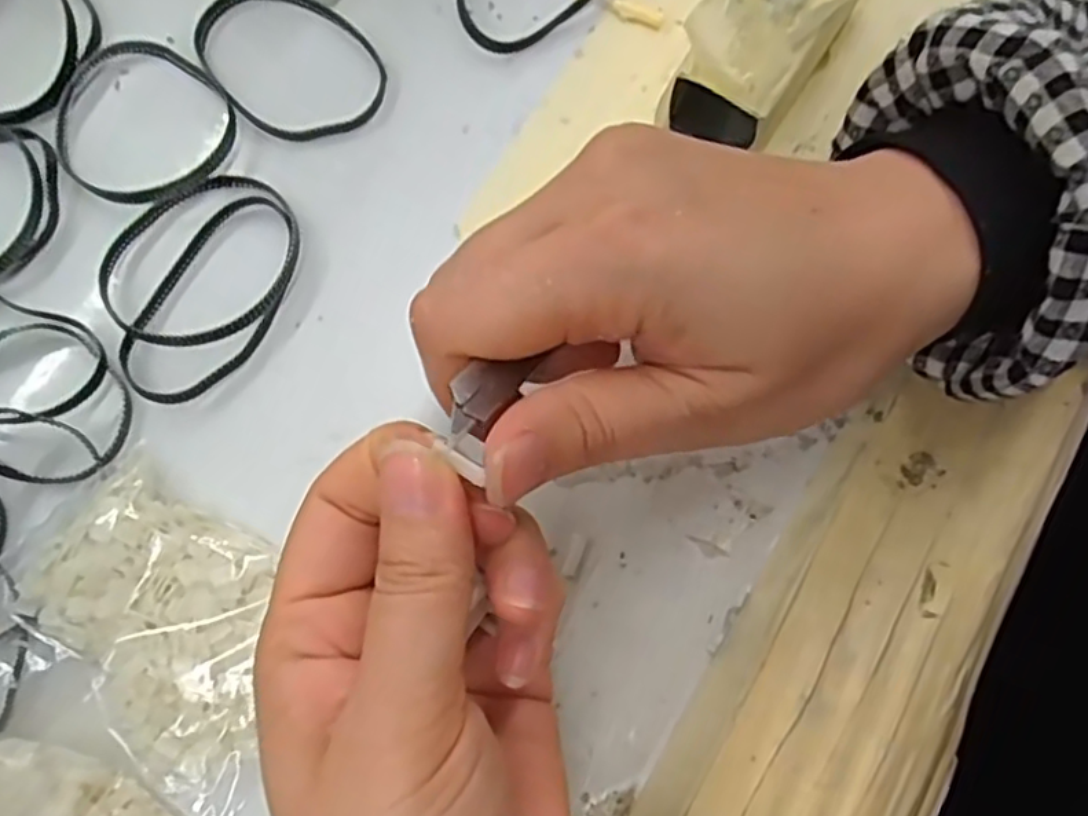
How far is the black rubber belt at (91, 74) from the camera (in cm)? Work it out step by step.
Edges: (55, 124), (237, 124)
True size ≈ 6.0 cm
Apparent size = 237 − 55 = 182 px
Focal length ≈ 790 px
Distance = focal length × true size / apparent size = 790 × 6.0 / 182 = 26.0 cm
